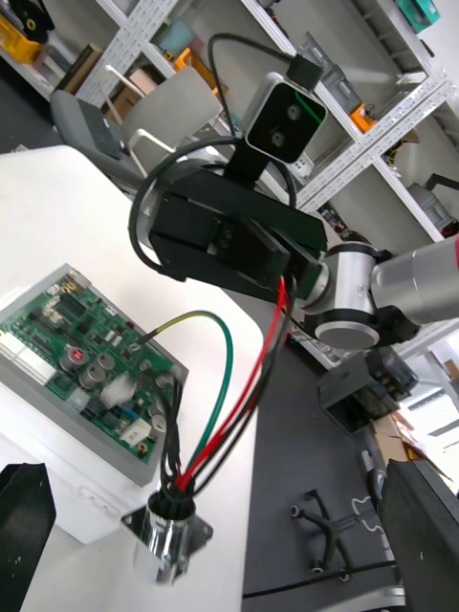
The board at (x=85, y=368) from the surface at (x=381, y=178), distance in metres? -> Roughly 2.98m.
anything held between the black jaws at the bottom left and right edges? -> no, they look open and empty
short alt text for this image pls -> Robot workcell with wired connector and circuit board
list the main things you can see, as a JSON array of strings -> ["green circuit board in a grey case", "metal connector with wires", "second robot arm", "camera on the second arm", "white table", "grey chair", "metal shelving", "black gripper fingers"]
How far does the camera sit from the board at (x=85, y=368) in metres? -> The board at (x=85, y=368) sits about 0.34m away.
